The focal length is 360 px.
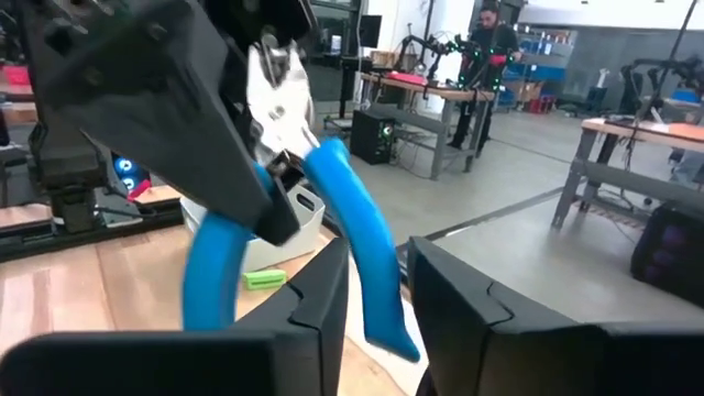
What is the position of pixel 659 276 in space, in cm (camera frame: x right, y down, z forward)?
(185.4, 49.1, 211.7)

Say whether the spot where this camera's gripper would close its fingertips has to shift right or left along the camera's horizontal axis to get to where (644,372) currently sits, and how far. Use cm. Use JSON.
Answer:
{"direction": "right", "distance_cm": 1.8}

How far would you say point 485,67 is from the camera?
335.8cm

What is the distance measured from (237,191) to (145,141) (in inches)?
1.37

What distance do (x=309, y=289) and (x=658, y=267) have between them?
2790 millimetres

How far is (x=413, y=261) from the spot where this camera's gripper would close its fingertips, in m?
0.011

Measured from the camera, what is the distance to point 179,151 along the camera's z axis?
0.111 meters

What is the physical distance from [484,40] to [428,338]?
3851 millimetres

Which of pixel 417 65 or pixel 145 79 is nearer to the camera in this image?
pixel 145 79

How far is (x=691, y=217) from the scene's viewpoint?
1.973 meters

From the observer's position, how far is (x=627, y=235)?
272.1 centimetres

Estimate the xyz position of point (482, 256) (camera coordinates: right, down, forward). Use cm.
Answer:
(84.2, 39.4, 226.9)

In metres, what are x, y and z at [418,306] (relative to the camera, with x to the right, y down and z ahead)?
(0.019, 0.030, 0.097)

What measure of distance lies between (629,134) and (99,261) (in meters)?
2.827

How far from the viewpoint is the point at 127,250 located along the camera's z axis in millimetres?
537

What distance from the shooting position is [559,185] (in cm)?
366.8

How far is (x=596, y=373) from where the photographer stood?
1.49 inches

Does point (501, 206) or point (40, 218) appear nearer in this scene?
point (40, 218)

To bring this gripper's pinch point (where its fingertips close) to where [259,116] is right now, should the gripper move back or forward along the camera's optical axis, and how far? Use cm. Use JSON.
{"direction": "forward", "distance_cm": 2.4}

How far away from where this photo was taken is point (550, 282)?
208.1cm

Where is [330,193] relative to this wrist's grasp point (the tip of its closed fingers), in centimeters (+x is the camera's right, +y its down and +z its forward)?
(-1.7, -1.9, 0.4)

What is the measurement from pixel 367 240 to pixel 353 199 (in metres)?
0.014

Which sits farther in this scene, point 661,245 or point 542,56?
point 542,56

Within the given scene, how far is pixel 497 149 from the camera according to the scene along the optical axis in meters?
4.822

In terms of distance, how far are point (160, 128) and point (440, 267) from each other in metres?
0.095

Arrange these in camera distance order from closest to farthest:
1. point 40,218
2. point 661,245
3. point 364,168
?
point 40,218 → point 661,245 → point 364,168

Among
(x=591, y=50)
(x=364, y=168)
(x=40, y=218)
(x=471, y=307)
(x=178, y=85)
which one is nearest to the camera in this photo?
(x=471, y=307)
